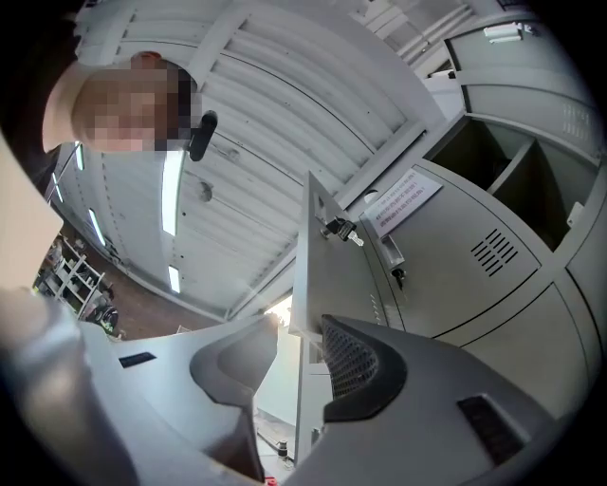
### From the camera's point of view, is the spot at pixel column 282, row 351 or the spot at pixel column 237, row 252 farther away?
The spot at pixel column 237, row 252.

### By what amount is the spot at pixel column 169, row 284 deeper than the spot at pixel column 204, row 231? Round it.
Approximately 3 feet.

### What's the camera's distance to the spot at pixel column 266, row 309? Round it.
Approximately 9 feet.

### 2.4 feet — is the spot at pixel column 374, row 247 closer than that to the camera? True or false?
True.

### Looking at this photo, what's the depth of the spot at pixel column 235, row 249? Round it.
Approximately 7 feet.

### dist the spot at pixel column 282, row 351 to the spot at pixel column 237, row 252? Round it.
Approximately 5 feet.

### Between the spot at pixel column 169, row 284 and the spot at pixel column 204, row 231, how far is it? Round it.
Approximately 8 feet.

